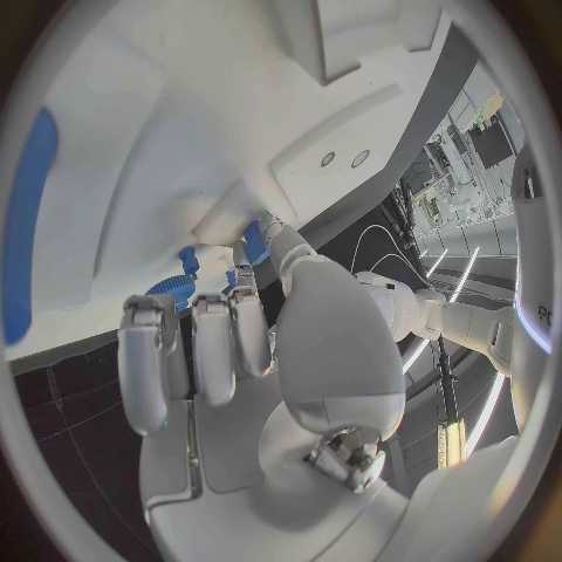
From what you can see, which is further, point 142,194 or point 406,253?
point 406,253

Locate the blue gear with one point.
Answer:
[173, 289]

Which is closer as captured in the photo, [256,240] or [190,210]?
[190,210]

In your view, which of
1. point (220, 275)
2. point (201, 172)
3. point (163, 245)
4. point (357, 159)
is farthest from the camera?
point (220, 275)

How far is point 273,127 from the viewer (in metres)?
0.069

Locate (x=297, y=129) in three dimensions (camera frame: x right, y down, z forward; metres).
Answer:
(0.013, -0.072, 0.077)

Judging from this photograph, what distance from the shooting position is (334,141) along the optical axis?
0.089m

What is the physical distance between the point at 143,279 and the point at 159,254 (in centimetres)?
3.1

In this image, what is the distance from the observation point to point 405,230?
1.792ft

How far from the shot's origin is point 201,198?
0.281ft

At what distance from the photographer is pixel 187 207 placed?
0.084m

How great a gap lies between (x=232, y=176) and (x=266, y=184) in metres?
0.031

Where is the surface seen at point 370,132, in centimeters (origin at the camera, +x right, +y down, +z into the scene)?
(7.8, -9.8, 9.4)

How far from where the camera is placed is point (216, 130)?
55mm

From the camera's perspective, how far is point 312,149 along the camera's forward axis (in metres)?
0.088

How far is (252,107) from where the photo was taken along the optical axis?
0.178ft
